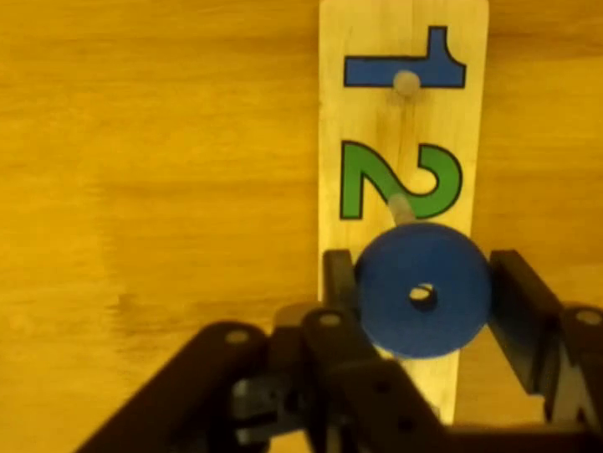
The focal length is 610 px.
[request] Give the depth of point (x=198, y=288) relative to the camera. [centimetres] Use a full sentence.
[reply] Relative to the camera, point (x=198, y=288) sits at a depth of 23.5 cm.
[request] farther from camera: the round blue disc located at (x=422, y=257) or the board located at (x=401, y=13)? Use a full sentence.
[reply] In terms of distance to the camera, between the round blue disc located at (x=422, y=257) and the board located at (x=401, y=13) the larger belongs to the board.
[request] Depth check: is point (x=163, y=193) in front of point (x=395, y=378) from the camera's point of view? True or false?
[reply] False
[request] what is distance between the board located at (x=401, y=13) and point (x=192, y=347)
[centimetres] Use a full sentence.
[reply] The board located at (x=401, y=13) and point (x=192, y=347) sit about 13.5 cm from each other.
[request] Find the distance between the round blue disc located at (x=422, y=257) and point (x=163, y=193). [centimetres] Use a full sentence.
[reply] The distance of the round blue disc located at (x=422, y=257) from point (x=163, y=193) is about 10.6 cm.
[request] Tell me how far into the scene point (x=406, y=50) sits, measured from the camera. [centimetres] Use a full sentence.
[reply] From the viewpoint of this photo, point (x=406, y=50) is 20.1 cm away.
[request] Looking at this photo, would you say point (x=192, y=347) is nearer to the camera than point (x=25, y=357)? True or false?
[reply] True
